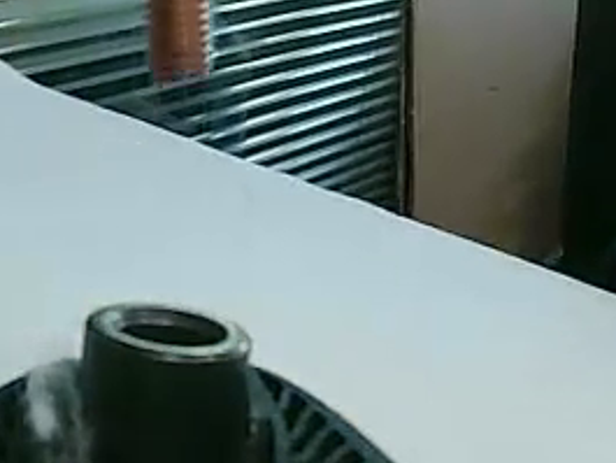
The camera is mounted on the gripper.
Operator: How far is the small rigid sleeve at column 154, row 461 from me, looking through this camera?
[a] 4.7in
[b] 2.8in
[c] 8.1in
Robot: a
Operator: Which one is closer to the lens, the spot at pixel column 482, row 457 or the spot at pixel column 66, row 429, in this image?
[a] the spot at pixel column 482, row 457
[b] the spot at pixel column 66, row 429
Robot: b
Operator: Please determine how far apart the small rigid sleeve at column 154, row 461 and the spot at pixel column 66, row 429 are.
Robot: 0.4in
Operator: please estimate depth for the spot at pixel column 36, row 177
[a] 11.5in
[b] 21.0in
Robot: b
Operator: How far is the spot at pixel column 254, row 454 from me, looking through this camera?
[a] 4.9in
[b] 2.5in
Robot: a
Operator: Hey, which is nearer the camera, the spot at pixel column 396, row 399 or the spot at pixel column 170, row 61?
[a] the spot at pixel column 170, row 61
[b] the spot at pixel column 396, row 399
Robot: a
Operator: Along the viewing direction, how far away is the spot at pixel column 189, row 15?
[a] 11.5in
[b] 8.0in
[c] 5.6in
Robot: c
